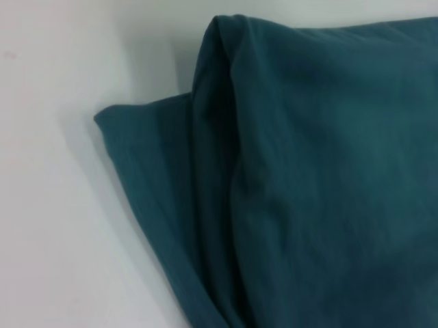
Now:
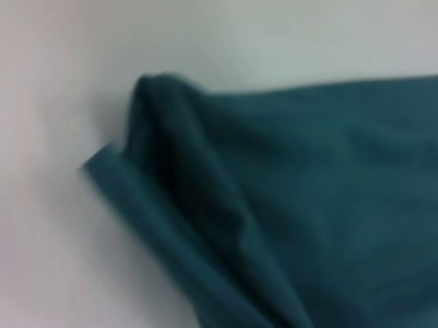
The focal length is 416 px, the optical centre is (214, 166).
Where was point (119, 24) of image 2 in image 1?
out of view
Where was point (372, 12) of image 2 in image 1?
out of view
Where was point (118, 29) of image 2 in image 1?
out of view
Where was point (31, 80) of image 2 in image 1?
out of view
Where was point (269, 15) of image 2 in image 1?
out of view
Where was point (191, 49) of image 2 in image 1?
out of view
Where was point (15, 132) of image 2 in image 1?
out of view
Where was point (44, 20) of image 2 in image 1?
out of view
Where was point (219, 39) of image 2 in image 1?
out of view
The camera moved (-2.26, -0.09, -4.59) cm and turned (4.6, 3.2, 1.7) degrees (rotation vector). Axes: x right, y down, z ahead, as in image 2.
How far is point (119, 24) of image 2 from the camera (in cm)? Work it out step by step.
Same point in image 1: out of view, so can't triangulate
Estimated depth ≈ 26.7 cm
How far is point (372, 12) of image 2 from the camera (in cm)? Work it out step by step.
Same point in image 1: out of view, so can't triangulate
Estimated depth ≈ 40.3 cm
